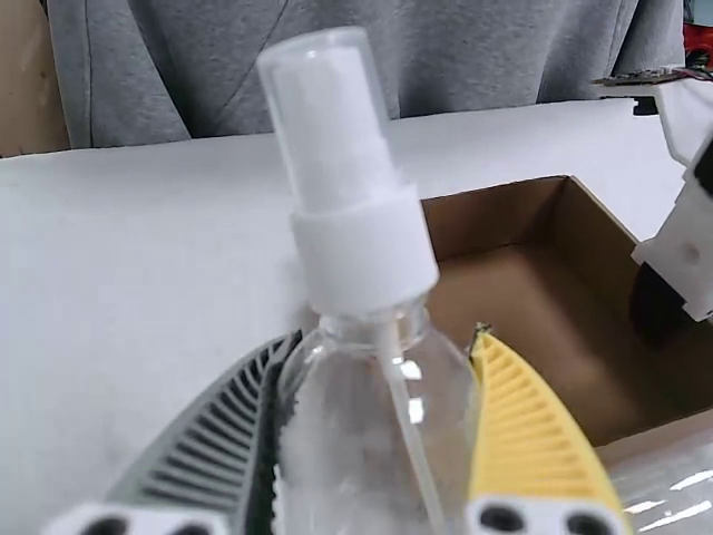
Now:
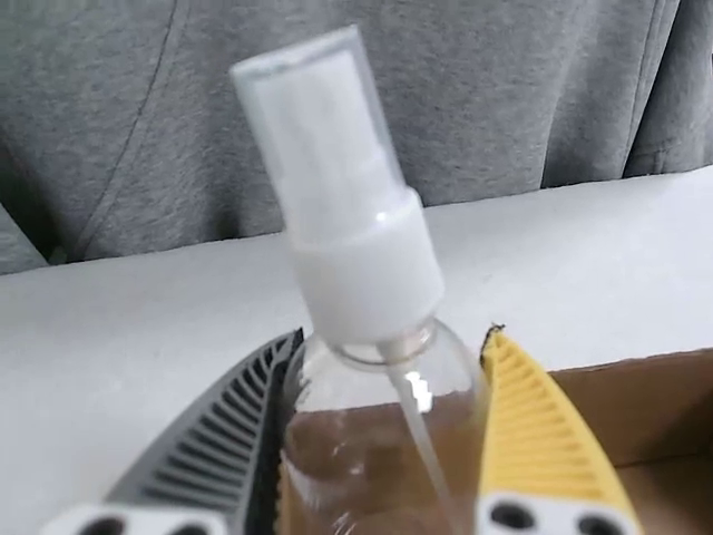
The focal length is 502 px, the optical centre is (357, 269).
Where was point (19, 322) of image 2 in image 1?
[188, 171]
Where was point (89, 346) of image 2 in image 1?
[236, 187]
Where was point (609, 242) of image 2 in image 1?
[575, 144]
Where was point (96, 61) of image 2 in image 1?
[245, 2]
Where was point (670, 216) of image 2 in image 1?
[625, 129]
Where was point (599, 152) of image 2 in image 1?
[584, 77]
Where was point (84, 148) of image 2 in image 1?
[228, 59]
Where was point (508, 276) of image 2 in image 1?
[500, 163]
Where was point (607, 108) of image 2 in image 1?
[590, 45]
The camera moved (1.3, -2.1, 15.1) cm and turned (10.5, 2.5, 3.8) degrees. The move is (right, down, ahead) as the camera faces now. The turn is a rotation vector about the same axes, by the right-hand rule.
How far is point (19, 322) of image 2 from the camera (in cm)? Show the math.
Match in image 1: (188, 171)
Lens distortion: small
Corrected for the turn = (188, 171) rotated by (-10.5, -2.5, -3.8) degrees = (163, 275)
Disparity in x = 163 − 19 = 144 px
Pixels from centre = 163 − 357 = -194 px
Depth = (focal length × move right − pixels from centre × move ahead) / disparity = (502 × 1.3 − (-194) × 15.1) / 144 = (652.6 − (-2929.4)) / 144 = 3582 / 144 = 24.9 cm
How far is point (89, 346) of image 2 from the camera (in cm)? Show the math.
Match in image 1: (236, 187)
Lens distortion: small
Corrected for the turn = (236, 187) rotated by (-10.5, -2.5, -3.8) degrees = (212, 288)
Disparity in x = 212 − 89 = 123 px
Pixels from centre = 212 − 357 = -145 px
Depth = (focal length × move right − pixels from centre × move ahead) / disparity = (502 × 1.3 − (-145) × 15.1) / 123 = (652.6 − (-2189.5)) / 123 = 2842.1 / 123 = 23.1 cm
